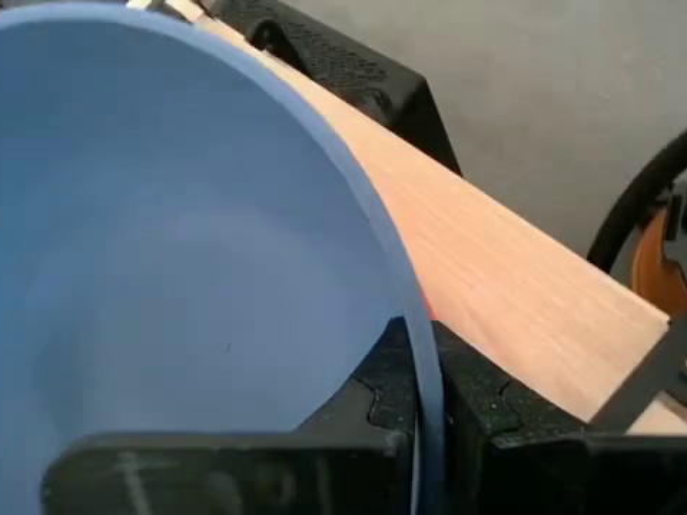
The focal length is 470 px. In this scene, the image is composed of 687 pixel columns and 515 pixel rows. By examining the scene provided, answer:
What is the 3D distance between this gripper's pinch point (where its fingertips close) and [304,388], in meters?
0.045

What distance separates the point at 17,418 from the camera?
151mm

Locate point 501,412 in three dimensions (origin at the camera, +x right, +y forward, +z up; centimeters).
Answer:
(2.2, 6.2, -2.1)

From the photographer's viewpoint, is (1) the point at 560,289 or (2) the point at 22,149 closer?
(2) the point at 22,149

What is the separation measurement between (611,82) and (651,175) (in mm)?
522

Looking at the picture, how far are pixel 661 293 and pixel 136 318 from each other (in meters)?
0.863

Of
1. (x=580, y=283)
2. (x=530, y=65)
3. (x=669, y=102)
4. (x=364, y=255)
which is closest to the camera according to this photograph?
(x=364, y=255)

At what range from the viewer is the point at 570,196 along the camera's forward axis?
1.211 metres

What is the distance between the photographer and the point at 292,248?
0.444 feet

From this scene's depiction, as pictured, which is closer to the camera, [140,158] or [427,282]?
[140,158]

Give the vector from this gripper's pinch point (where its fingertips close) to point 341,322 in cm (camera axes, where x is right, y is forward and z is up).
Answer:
(-1.8, 2.2, 0.1)

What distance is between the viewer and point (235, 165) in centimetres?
13.0

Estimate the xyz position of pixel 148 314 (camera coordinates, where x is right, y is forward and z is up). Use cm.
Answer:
(-6.2, 15.2, -1.8)

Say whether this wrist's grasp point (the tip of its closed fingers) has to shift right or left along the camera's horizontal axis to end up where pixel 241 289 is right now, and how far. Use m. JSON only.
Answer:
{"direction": "left", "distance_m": 0.048}

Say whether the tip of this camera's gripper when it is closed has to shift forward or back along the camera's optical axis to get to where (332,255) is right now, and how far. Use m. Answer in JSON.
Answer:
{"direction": "forward", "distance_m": 0.020}

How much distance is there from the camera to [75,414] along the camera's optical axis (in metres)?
0.153

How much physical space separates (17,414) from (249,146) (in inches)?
4.47

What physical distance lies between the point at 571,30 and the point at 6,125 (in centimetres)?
162.7

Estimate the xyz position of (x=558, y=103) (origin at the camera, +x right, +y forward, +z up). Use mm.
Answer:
(631, 1318, 450)

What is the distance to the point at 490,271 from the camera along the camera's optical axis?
228 mm

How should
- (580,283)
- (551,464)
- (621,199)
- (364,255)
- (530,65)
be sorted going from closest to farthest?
(551,464)
(364,255)
(580,283)
(621,199)
(530,65)

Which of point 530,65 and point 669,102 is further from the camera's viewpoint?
point 530,65

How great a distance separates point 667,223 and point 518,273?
2.264 ft

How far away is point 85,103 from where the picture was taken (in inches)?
4.92

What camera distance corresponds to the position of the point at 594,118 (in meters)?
1.264

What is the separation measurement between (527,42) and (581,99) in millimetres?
278

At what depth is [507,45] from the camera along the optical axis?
4.742 ft
